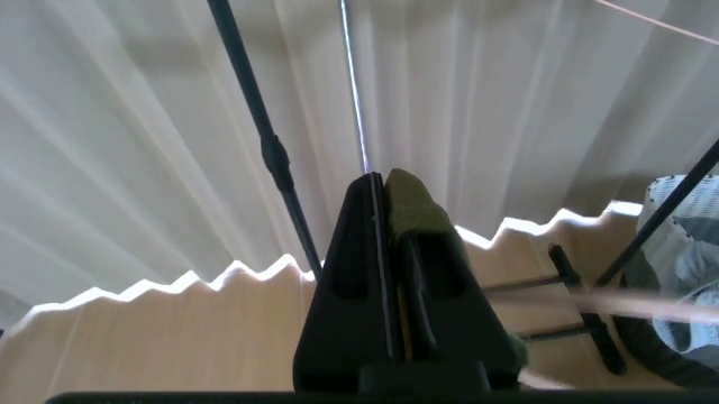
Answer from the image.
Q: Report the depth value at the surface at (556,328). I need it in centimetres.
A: The surface at (556,328) sits about 106.8 centimetres away.
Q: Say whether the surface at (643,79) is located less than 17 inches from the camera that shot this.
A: no
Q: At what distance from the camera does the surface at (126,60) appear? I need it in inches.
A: Roughly 25.8 inches from the viewpoint.
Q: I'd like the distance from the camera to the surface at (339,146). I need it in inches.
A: About 34.8 inches from the camera.
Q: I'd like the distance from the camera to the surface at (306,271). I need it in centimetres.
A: It's 129.2 centimetres away.
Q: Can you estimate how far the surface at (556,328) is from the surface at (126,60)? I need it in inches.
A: ~49.2 inches
